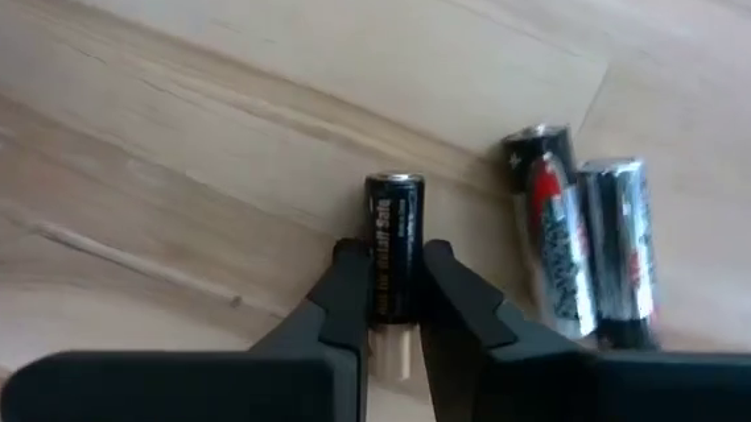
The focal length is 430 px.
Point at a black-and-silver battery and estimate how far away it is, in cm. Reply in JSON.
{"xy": [537, 147], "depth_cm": 9.3}
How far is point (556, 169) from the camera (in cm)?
9.2
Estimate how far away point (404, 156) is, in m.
0.104
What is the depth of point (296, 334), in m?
0.062
